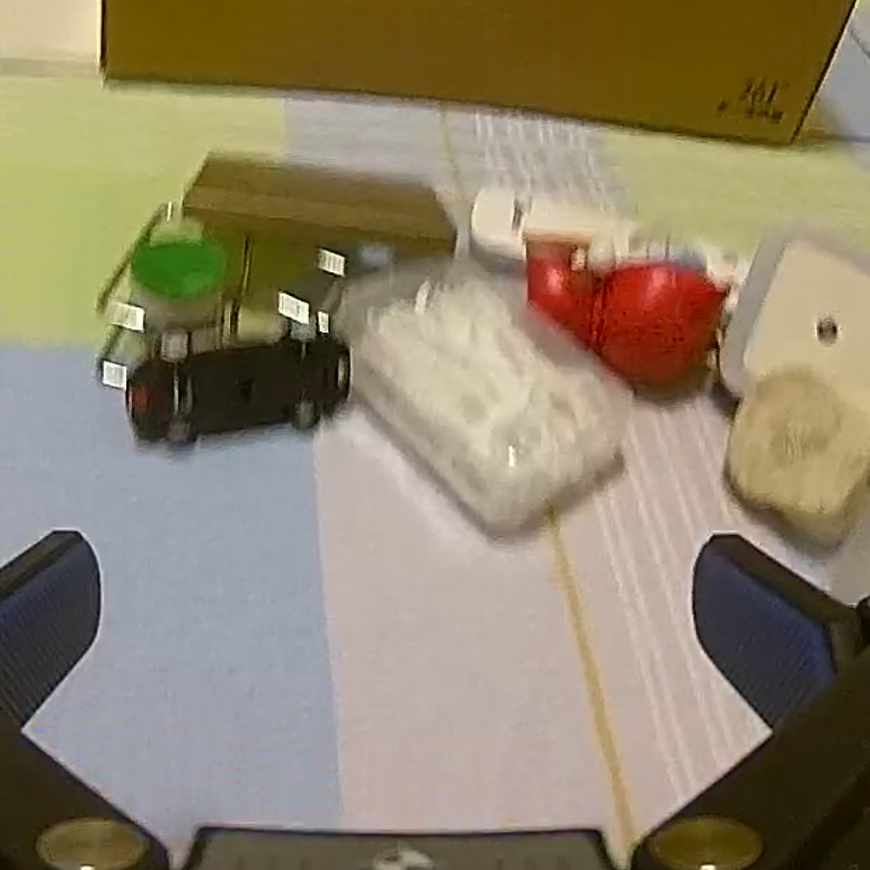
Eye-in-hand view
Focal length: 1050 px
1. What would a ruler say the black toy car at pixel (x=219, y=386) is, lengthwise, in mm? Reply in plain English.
66 mm, roughly.
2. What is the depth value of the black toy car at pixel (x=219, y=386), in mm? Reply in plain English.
It's about 293 mm away.
